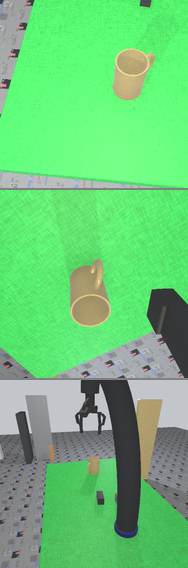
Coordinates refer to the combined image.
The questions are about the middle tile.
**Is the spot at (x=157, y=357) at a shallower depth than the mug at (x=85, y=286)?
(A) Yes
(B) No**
B

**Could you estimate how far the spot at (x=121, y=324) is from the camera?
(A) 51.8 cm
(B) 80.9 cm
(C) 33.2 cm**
A

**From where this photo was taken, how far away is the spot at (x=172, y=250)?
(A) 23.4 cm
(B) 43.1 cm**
B

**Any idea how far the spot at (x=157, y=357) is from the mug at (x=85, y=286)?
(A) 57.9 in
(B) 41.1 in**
A

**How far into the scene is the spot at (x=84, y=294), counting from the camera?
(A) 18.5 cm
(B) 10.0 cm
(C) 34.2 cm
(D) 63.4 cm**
C

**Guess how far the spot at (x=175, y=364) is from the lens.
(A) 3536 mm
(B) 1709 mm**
B

